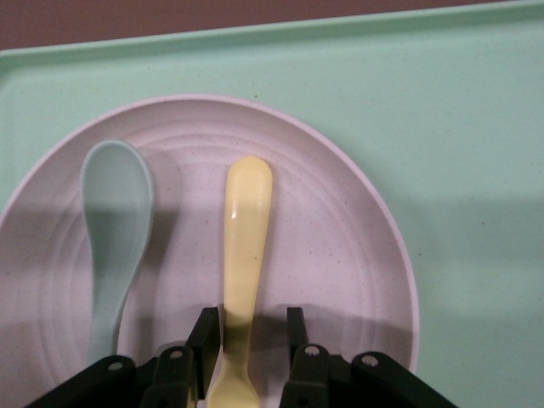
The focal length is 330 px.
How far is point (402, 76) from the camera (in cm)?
16.3

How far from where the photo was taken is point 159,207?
0.17m

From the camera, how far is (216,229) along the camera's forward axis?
16.9cm

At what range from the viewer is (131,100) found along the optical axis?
0.18 m

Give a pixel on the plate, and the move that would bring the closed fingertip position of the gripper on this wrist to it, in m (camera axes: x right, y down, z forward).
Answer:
[340,239], offset (0.043, -0.043, -0.003)

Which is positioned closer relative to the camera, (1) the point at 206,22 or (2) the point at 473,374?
(2) the point at 473,374

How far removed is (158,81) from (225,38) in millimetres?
43

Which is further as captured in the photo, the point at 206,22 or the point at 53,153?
the point at 206,22

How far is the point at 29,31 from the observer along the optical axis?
0.613ft

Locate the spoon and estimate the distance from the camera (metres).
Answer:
[115, 229], 0.160 metres

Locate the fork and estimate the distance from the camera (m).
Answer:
(246, 229), 0.153 m

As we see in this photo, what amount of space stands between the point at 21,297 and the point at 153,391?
11.7 cm

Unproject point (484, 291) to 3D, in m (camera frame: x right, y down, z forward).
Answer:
(0.101, 0.041, 0.156)

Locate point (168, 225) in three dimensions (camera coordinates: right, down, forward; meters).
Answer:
(-0.055, 0.011, 0.171)

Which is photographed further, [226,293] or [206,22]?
[206,22]

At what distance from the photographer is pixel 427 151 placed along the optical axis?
16.1cm

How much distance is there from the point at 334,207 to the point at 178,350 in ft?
0.30

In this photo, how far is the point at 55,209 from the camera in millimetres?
163

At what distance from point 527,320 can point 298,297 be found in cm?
10.8

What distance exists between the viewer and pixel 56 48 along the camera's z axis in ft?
0.56
